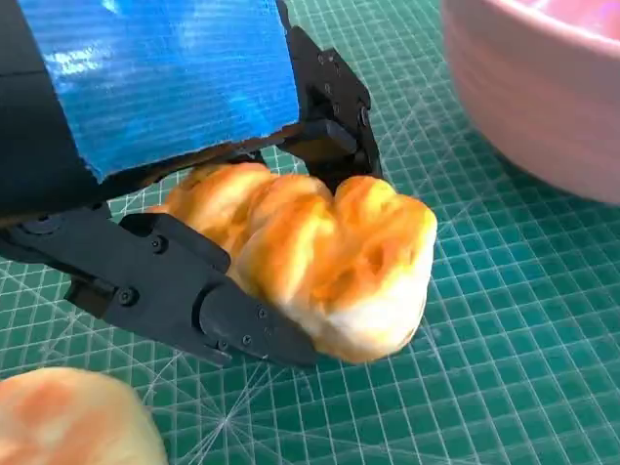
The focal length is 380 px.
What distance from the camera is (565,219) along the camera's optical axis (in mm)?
180

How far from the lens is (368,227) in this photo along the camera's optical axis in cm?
11.6

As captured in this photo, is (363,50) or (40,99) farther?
(363,50)

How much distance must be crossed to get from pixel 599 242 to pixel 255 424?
6.62 inches

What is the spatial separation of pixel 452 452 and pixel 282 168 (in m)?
0.156

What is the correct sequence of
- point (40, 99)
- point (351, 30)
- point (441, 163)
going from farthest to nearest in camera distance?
1. point (351, 30)
2. point (441, 163)
3. point (40, 99)

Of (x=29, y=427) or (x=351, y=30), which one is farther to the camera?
(x=351, y=30)

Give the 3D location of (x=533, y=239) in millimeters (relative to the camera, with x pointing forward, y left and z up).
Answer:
(176, -103, -3)

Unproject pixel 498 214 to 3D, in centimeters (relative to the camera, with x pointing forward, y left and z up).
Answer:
(18.5, -9.1, 0.9)

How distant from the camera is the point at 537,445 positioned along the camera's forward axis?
12.9cm

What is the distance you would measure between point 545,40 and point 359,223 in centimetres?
7.8

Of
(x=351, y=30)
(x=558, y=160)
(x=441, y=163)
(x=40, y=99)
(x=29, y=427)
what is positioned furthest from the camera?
(x=351, y=30)

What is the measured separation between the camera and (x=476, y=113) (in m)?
0.170

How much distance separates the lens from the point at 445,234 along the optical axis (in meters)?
0.181

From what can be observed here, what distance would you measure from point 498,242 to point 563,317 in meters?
0.040

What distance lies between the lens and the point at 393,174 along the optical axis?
0.671 feet

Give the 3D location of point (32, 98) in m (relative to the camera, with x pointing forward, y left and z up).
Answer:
(0.049, 0.036, 0.017)

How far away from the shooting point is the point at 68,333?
0.167 m

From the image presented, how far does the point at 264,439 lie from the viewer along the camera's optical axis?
13.7 centimetres

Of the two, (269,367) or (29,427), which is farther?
(269,367)

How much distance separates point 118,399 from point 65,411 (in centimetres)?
1.4

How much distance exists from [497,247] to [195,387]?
5.67 inches

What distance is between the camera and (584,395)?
0.137 meters
